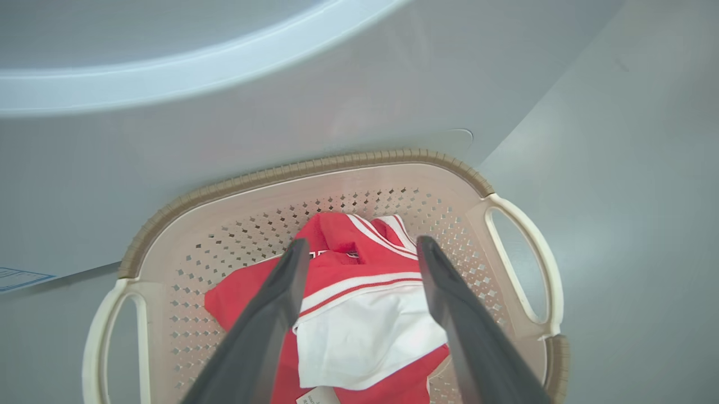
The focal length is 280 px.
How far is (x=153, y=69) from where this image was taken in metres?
0.13

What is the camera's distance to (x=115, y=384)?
0.22 m

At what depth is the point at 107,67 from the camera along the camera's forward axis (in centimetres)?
12.0
